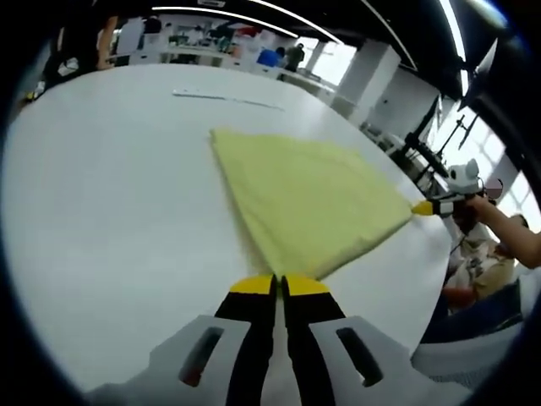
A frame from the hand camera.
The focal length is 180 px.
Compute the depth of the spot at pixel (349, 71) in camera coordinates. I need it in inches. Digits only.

138.1

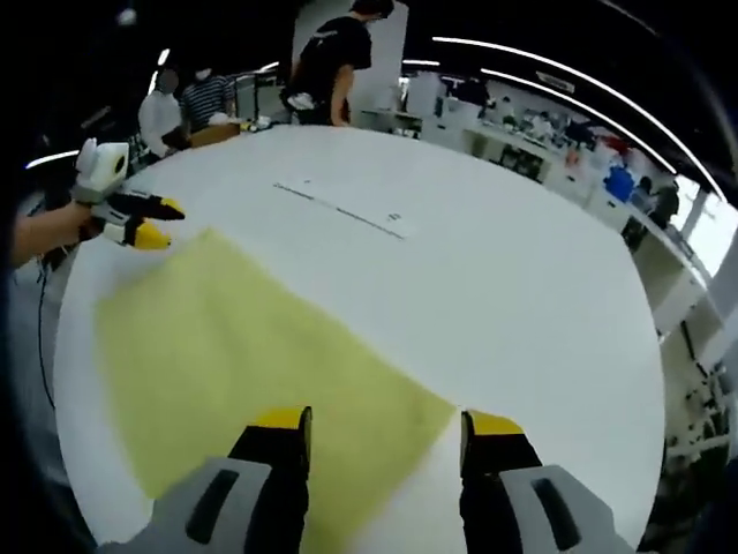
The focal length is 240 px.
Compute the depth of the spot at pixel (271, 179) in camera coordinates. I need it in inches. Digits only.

16.6

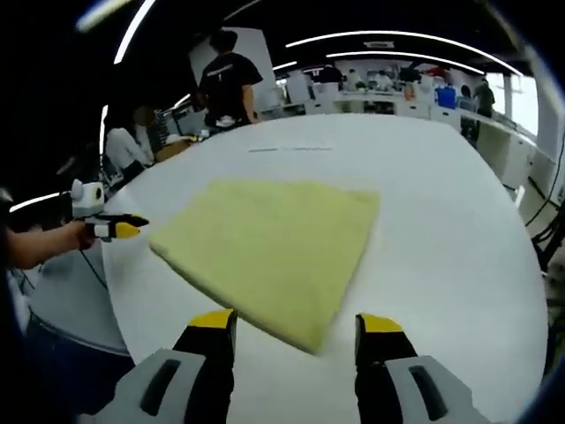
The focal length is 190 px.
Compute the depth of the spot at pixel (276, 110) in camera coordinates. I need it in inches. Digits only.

101.9

